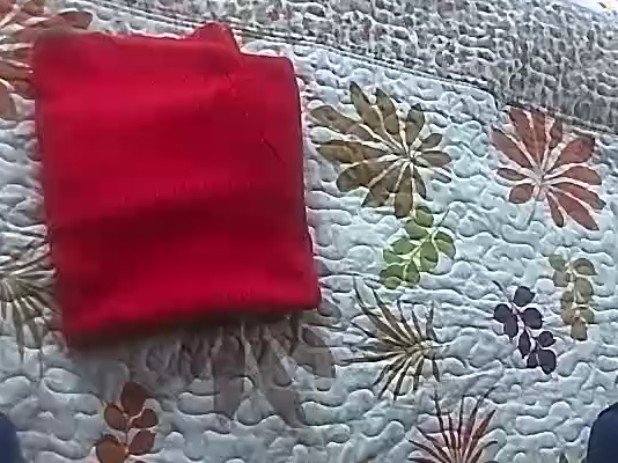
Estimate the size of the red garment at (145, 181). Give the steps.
True size ≈ 22.3 cm
Opposite edges: (40, 192), (305, 166)
Size in the image = √((305 - 40)² + (192 - 166)²) = 266 px
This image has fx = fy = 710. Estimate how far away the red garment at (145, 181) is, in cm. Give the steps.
Distance = focal length × true size / size in the image = 710 × 22.3 / 266 = 59.5 cm
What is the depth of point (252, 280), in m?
0.547
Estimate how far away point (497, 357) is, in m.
0.605
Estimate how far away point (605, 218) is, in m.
0.731
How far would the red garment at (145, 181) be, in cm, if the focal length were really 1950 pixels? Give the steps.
Distance = focal length × true size / size in the image = 1950 × 22.3 / 266 = 163.5 cm
